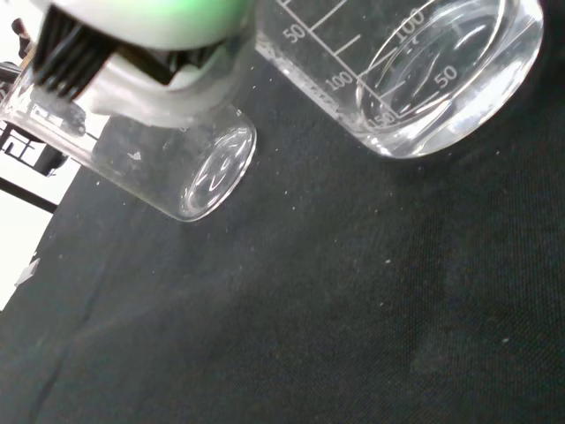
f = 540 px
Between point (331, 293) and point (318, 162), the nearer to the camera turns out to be point (331, 293).
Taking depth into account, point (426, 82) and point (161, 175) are 14.3 cm apart.
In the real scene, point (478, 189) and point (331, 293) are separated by 4.9 cm, point to point.
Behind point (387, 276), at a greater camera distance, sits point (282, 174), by 7.8 cm.
